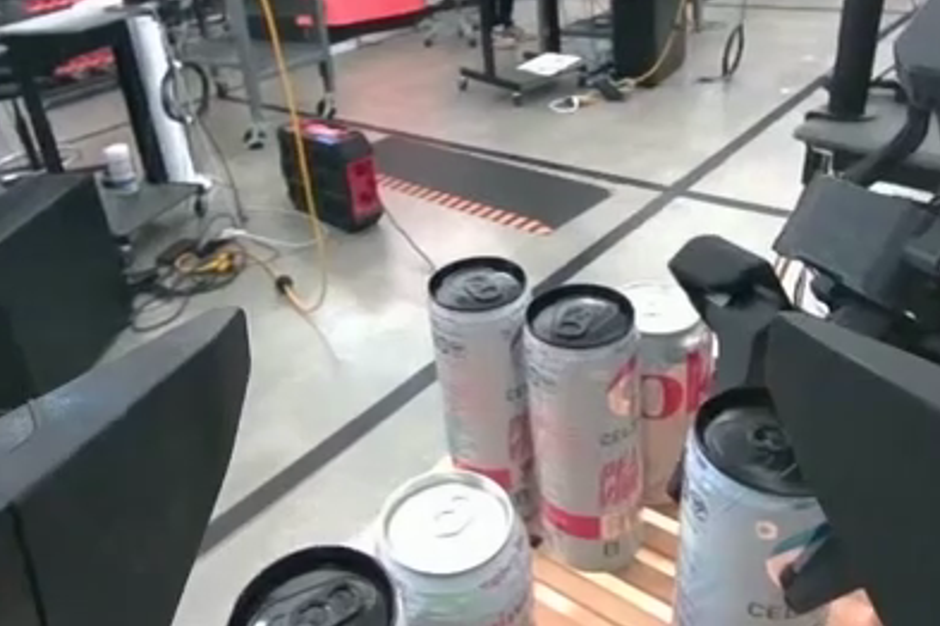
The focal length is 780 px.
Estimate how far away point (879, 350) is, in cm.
8.9
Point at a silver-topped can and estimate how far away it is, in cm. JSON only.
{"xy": [450, 536], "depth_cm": 30.5}
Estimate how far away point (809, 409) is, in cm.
9.6
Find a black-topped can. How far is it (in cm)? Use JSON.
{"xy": [580, 330], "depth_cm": 37.1}
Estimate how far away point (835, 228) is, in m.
0.259
